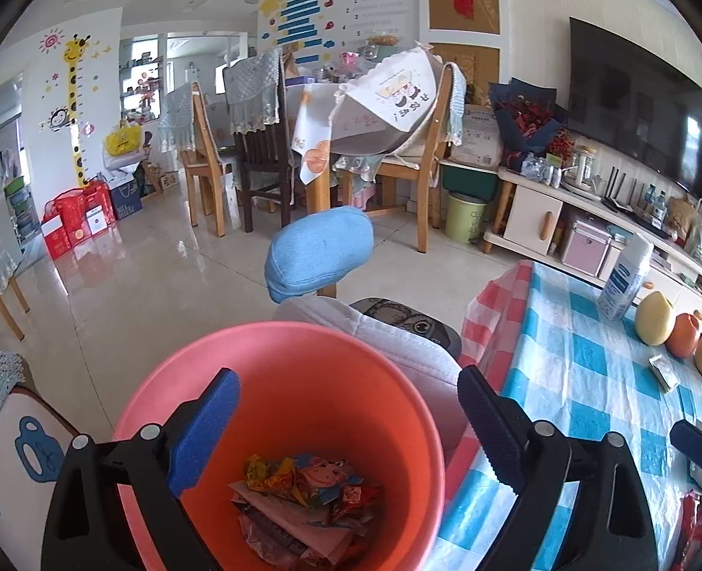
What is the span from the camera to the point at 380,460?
0.786 feet

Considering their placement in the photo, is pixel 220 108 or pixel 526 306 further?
pixel 220 108

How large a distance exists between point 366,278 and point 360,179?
1.814 feet

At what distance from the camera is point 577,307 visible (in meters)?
0.322

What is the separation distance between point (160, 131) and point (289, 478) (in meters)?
1.834

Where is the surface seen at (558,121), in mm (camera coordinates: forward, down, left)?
(940, -799, -997)

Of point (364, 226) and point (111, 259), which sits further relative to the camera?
point (111, 259)

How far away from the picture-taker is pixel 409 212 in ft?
5.917

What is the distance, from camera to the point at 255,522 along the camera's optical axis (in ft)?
0.732

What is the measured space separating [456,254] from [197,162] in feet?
5.071

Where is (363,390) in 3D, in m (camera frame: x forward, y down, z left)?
(0.206, 0.079, -0.009)

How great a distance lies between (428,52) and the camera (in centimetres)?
79.5

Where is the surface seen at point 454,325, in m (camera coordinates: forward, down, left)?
(0.971, 0.142, -0.369)

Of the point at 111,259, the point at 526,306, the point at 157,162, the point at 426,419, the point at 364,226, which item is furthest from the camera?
the point at 157,162

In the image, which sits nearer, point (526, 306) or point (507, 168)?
point (526, 306)

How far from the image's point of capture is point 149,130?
2.085 metres

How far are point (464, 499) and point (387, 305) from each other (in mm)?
494

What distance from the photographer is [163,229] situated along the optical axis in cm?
168.5

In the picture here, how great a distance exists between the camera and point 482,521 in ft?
0.421

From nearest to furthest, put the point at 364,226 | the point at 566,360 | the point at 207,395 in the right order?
the point at 207,395, the point at 566,360, the point at 364,226

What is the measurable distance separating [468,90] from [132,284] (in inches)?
81.72

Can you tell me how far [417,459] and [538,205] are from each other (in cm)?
133.9

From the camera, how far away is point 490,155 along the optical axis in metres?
1.224
